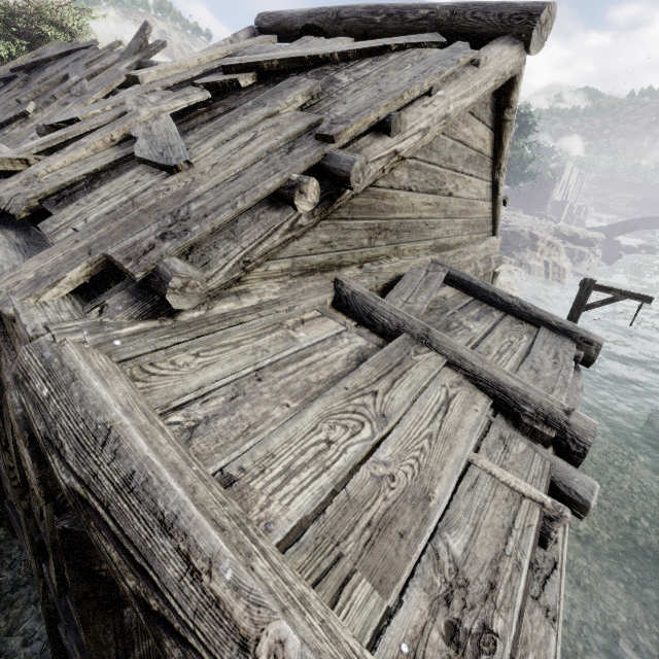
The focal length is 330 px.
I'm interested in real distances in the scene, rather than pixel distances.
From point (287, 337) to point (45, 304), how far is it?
4.60ft

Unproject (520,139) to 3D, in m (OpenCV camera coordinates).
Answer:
(21.96, -21.84, 37.88)

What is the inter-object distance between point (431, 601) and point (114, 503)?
1223mm

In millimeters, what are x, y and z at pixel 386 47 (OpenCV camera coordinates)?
(644, -3172, 3711)

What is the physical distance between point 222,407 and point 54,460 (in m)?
0.69

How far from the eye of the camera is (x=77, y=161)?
9.45 feet

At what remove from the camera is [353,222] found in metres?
3.07

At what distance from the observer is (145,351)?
1775mm

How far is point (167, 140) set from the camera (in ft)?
8.81

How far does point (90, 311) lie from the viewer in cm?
176

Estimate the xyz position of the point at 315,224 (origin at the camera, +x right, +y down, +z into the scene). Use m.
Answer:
(-0.11, -0.81, 2.57)

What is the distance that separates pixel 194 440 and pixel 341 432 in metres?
0.74

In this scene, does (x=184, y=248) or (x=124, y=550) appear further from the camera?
(x=184, y=248)

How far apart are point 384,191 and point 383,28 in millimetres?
3047

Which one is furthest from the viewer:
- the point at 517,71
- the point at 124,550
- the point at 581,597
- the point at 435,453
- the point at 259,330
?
the point at 581,597

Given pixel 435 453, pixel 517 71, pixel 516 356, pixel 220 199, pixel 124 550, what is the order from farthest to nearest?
pixel 517 71 → pixel 516 356 → pixel 220 199 → pixel 435 453 → pixel 124 550

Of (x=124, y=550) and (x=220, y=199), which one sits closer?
(x=124, y=550)

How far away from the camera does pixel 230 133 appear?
264 cm

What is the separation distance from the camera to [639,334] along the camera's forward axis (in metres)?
21.7

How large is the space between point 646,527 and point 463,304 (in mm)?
10330

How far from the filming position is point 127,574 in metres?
1.07

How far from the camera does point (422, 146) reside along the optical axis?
3.13 m

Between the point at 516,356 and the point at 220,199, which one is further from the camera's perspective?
the point at 516,356
